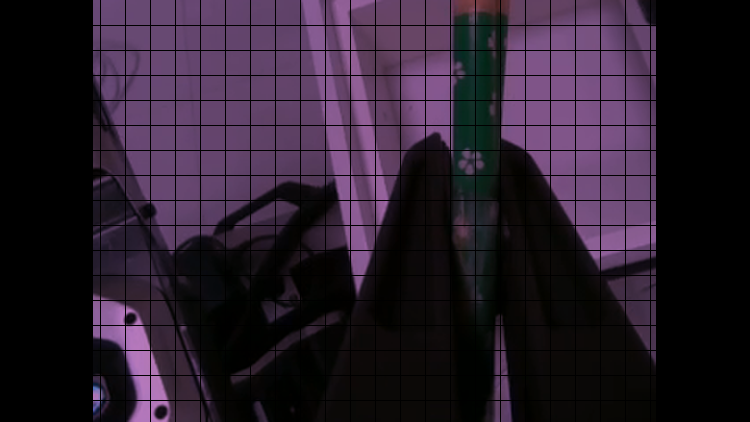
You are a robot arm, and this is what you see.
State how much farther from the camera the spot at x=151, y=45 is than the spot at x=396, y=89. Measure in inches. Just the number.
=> 23.9
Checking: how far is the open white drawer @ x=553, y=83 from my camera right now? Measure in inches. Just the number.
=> 25.2
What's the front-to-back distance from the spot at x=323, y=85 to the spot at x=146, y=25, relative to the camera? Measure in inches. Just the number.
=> 30.7
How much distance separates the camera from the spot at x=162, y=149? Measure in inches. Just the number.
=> 49.3
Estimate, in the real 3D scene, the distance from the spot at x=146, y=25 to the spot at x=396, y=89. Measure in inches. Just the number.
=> 33.8
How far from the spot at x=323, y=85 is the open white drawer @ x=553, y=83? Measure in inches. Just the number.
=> 10.7
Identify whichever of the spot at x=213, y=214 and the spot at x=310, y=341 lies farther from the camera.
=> spot at x=213, y=214
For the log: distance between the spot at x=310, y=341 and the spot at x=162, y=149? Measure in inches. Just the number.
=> 24.1
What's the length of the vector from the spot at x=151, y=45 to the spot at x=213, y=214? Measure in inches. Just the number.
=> 16.9
